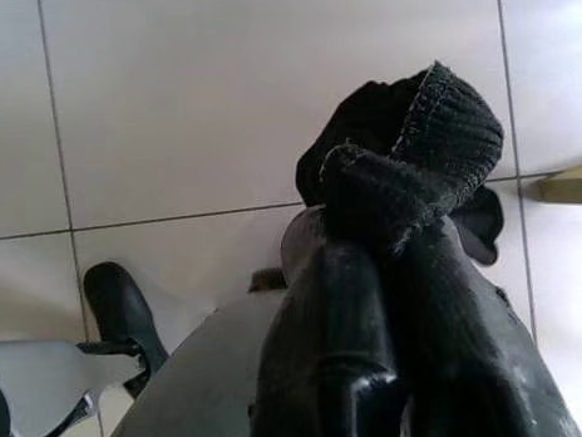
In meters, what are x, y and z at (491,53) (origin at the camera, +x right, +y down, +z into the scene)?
(0.233, -0.192, 0.560)

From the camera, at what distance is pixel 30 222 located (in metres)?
0.668

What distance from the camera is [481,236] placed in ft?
1.842

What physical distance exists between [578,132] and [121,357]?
57.8 centimetres

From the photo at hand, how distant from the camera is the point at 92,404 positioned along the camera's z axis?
47.3 centimetres

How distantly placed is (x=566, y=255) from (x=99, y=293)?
573 mm

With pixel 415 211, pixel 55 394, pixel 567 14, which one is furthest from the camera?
pixel 567 14

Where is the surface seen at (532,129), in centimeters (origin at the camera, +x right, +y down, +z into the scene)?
(28.1, -10.3, 56.2)

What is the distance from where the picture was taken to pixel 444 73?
0.093m

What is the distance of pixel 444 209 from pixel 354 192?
0.049 ft

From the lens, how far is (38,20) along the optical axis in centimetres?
60.5

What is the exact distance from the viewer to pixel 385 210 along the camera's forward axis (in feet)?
0.228

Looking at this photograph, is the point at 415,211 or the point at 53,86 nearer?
the point at 415,211

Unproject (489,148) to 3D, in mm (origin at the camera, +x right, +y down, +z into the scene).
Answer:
(37, -13, 90)

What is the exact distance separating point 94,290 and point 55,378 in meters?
0.234

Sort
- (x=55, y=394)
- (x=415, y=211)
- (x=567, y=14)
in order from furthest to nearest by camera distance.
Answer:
(x=567, y=14)
(x=55, y=394)
(x=415, y=211)

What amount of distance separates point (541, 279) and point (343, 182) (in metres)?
0.593

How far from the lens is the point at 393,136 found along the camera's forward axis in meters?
0.087

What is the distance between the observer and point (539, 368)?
63mm

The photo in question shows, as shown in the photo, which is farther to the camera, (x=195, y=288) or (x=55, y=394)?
(x=195, y=288)

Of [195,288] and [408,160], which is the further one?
[195,288]

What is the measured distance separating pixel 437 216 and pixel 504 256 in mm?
566

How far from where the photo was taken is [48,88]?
62.4 centimetres
